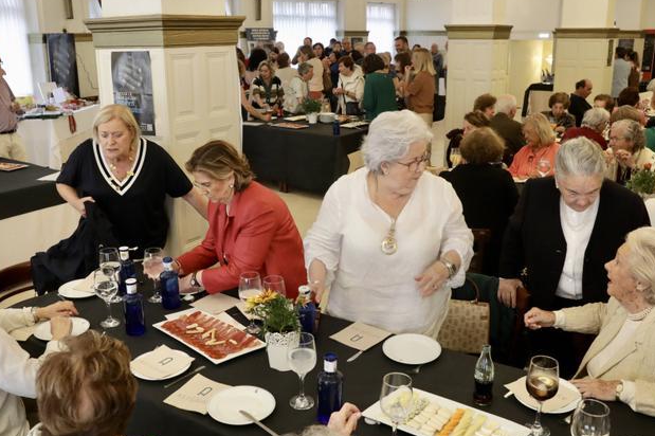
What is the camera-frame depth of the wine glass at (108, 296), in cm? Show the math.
Edges: (104, 267), (107, 329)
Physical size across the view ≈ 24.4 cm
Size in pixels = √((107 − 104)² + (329 − 267)²) = 62 px
Focal length ≈ 620 px
Depth = focal length × physical size ÷ size in pixels = 620 × 24.4 ÷ 62 = 244.0 cm
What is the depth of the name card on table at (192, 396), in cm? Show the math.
Edges: (163, 402), (230, 386)
Physical size across the view ≈ 21.8 cm
Size in pixels = √((230 − 163)² + (402 − 386)²) = 69 px
Depth = focal length × physical size ÷ size in pixels = 620 × 21.8 ÷ 69 = 195.9 cm
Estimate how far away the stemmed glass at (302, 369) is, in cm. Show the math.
Edges: (302, 332), (302, 410)
Physical size across the view ≈ 23.7 cm
Size in pixels = 410 − 332 = 78 px
Depth = focal length × physical size ÷ size in pixels = 620 × 23.7 ÷ 78 = 188.4 cm
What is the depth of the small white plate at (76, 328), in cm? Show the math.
Edges: (32, 334), (89, 323)
Physical size across the view ≈ 22.4 cm
Size in pixels = √((89 − 32)² + (334 − 323)²) = 58 px
Depth = focal length × physical size ÷ size in pixels = 620 × 22.4 ÷ 58 = 239.4 cm
